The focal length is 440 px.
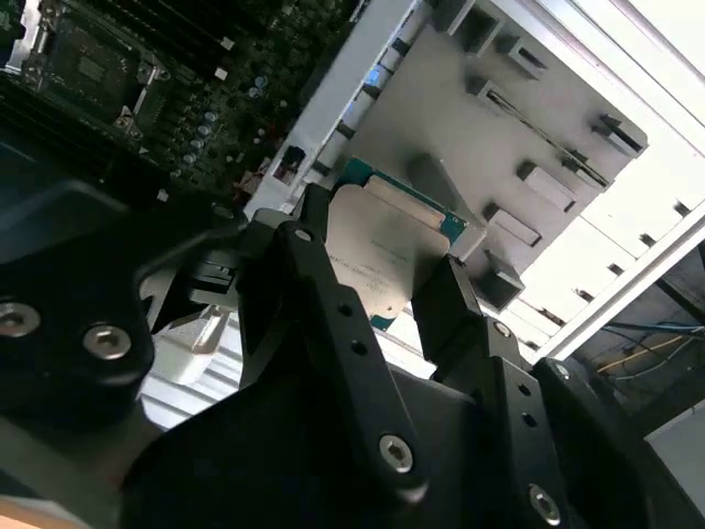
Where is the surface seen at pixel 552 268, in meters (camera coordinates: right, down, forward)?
(0.205, 0.006, 0.442)

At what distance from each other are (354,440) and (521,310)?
446 millimetres

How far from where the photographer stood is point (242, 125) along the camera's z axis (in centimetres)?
35.5

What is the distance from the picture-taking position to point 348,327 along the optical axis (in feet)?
0.268

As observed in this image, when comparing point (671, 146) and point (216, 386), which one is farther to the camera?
point (216, 386)

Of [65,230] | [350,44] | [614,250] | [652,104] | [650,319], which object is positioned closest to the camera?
[350,44]

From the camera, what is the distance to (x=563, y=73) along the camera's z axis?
0.348 meters

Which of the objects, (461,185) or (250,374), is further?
(461,185)

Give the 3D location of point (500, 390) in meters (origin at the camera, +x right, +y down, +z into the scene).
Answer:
(0.031, 0.026, 0.088)

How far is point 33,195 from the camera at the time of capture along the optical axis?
33.1 centimetres

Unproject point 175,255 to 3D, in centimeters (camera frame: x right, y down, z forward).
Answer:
(-3.5, -0.1, 8.6)

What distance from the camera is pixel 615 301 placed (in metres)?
0.464

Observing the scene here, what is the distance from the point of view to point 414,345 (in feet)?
1.601

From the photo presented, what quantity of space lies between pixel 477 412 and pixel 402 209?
0.069 metres

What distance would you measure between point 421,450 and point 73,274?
6.1 centimetres

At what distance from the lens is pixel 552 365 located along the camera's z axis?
0.111m

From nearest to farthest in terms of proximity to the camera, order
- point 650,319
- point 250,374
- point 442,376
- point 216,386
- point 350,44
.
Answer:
1. point 250,374
2. point 442,376
3. point 350,44
4. point 216,386
5. point 650,319

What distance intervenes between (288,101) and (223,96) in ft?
0.171

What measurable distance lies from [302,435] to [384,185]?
86mm

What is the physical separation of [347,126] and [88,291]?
331mm

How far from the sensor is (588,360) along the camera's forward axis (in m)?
1.560

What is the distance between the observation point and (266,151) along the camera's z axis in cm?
36.0
